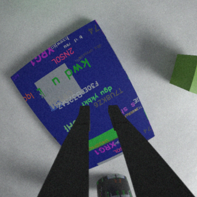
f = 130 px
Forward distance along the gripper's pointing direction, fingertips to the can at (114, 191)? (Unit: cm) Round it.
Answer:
2
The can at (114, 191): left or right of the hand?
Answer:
right
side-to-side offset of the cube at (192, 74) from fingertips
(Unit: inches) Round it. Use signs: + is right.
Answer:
5
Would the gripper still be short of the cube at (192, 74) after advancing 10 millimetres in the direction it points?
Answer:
Yes.
